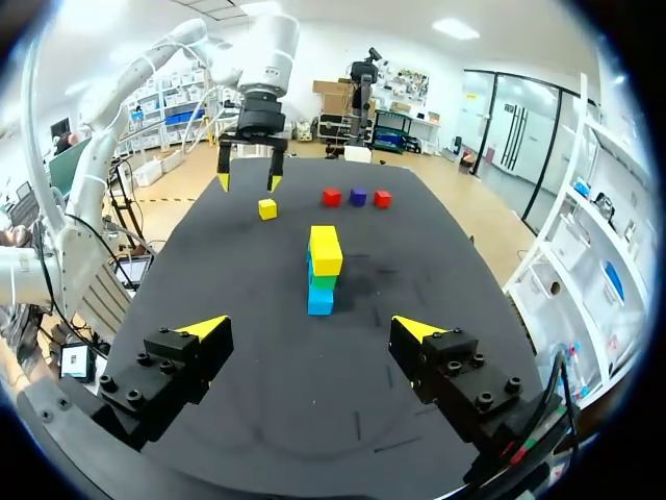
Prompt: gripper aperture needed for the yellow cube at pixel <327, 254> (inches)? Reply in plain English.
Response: My estimate is 1.3 inches.

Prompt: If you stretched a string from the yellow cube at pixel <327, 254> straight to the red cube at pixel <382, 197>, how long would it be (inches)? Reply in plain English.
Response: It comes to 12.7 inches.

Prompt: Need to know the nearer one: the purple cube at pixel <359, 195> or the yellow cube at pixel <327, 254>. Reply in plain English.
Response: The yellow cube, by the look of it.

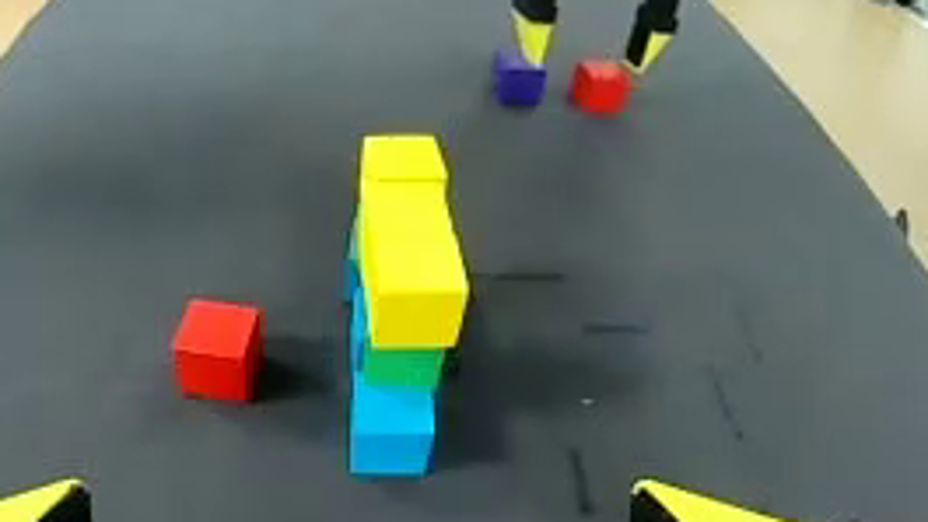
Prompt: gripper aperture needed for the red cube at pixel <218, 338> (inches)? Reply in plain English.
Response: My estimate is 1.5 inches.

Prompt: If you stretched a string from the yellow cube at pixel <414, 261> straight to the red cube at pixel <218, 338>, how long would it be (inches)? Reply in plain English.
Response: It comes to 3.8 inches.

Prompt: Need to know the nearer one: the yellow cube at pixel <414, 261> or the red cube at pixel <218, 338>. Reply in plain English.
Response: The yellow cube, by the look of it.

